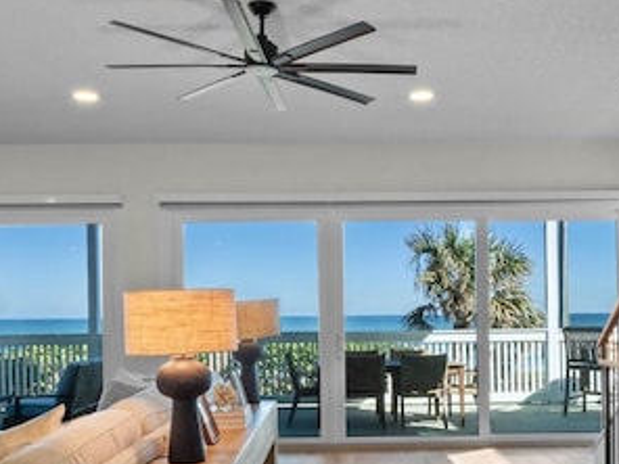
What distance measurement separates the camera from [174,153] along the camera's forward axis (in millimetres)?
6345

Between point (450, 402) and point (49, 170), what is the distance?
4061 mm

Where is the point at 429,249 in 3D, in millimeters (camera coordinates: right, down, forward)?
(1080, 174, 6292)

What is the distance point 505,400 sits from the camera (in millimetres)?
6197

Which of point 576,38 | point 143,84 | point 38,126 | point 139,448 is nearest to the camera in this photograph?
point 139,448

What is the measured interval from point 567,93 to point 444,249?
186 centimetres

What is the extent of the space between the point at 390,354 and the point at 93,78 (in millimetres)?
3294

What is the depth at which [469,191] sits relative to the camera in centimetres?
622

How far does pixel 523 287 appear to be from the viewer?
6.25 m

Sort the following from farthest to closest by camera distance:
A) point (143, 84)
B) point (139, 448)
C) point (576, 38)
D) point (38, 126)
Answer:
point (38, 126) > point (143, 84) > point (576, 38) > point (139, 448)

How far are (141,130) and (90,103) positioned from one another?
751 millimetres

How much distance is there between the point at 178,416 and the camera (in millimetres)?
2512

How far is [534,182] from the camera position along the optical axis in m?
6.23

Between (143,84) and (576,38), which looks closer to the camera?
(576,38)

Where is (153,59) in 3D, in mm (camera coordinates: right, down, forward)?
(-899, -986, 4341)

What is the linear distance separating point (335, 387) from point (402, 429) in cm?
71

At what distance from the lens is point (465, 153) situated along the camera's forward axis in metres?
6.30

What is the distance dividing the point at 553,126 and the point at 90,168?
3.91 m

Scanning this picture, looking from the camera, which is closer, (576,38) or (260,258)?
(576,38)

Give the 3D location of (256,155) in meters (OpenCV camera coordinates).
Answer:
(-0.45, -0.64, 6.33)

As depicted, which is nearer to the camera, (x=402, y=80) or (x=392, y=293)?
(x=402, y=80)

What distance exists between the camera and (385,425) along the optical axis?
6173 mm

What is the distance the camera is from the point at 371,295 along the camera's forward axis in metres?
6.27
